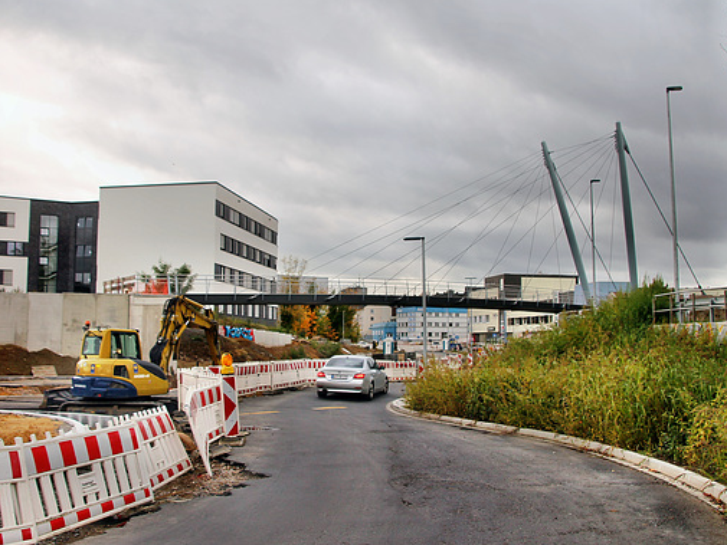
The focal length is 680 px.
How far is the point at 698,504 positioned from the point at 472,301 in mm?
49423

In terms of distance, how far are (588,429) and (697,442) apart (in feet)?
11.5

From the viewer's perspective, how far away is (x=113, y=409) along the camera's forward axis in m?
16.1

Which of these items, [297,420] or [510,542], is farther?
[297,420]

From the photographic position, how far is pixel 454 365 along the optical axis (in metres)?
19.6

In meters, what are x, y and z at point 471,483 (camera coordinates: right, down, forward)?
(1.39, 2.73, 8.75)

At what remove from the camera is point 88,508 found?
679 centimetres

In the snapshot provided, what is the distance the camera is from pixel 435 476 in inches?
366

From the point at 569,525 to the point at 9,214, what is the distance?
241ft

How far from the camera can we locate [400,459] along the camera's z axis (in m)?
10.8

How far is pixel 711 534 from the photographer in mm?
6434

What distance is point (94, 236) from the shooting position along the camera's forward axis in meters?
73.1

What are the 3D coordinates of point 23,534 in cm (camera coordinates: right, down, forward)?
(-304, 235, 601)

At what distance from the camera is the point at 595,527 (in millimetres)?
6642

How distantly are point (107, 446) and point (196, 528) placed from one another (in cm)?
152

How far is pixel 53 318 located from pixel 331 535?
39826 mm

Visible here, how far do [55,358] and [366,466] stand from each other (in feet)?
116

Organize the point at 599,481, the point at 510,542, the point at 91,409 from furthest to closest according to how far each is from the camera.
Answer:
the point at 91,409
the point at 599,481
the point at 510,542

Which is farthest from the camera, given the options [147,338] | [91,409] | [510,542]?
[147,338]

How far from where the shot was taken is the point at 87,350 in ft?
56.8

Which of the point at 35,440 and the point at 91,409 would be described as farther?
the point at 91,409

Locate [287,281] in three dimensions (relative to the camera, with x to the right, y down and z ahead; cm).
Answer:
(-606, 69, 5377)

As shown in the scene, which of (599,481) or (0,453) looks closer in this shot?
(0,453)
